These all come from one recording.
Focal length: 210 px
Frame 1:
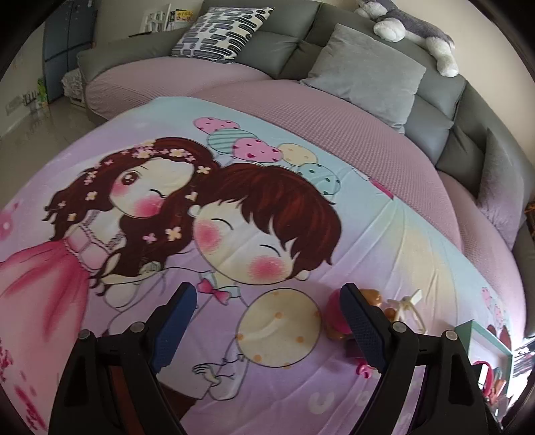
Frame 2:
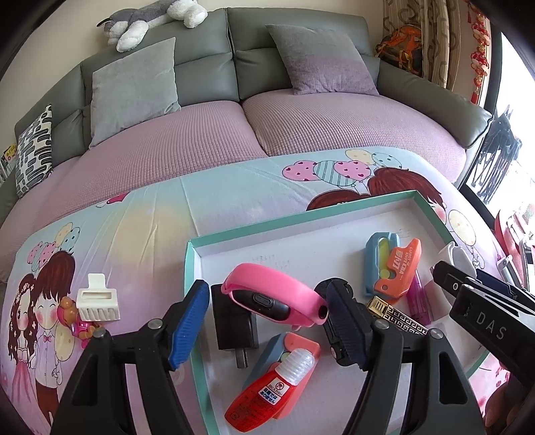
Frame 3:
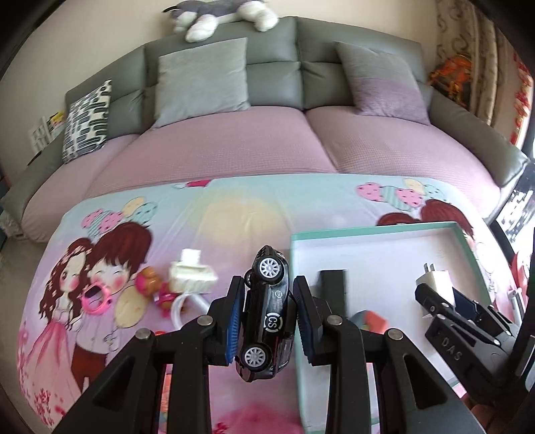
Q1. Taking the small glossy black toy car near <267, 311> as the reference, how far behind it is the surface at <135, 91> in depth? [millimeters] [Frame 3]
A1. Roughly 634 mm farther from the camera.

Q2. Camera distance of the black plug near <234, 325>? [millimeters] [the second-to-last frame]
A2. I'd say 133 mm.

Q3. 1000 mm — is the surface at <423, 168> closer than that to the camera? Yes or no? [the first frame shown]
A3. Yes

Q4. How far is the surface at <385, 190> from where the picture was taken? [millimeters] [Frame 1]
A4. Approximately 287 mm.

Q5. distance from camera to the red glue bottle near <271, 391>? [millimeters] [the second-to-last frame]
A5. Roughly 100 mm.

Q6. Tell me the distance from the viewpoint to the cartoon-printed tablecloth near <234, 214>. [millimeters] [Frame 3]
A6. 321 mm, roughly.

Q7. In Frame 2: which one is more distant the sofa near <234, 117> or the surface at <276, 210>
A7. The sofa near <234, 117>, I'd say.

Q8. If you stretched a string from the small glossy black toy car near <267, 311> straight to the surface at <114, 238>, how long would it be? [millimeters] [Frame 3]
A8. Roughly 349 mm.

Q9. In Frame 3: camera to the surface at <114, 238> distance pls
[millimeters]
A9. Roughly 300 mm.

